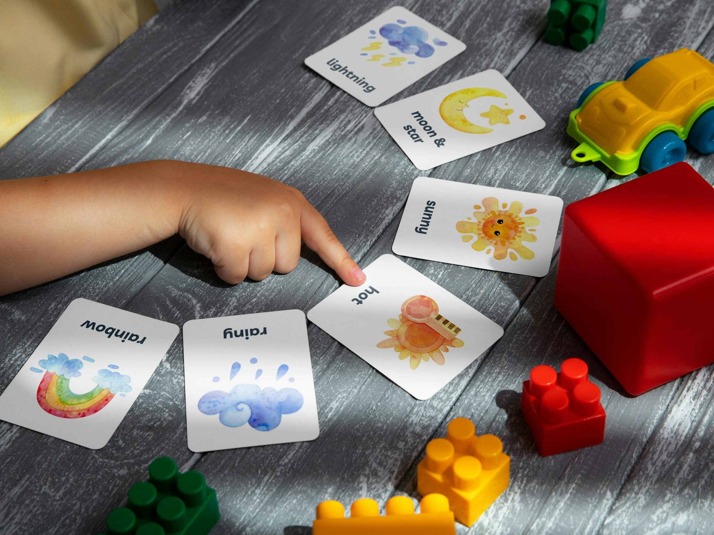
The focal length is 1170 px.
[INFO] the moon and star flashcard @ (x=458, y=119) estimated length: 3.3 inches
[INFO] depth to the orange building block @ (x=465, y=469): 20.0 inches
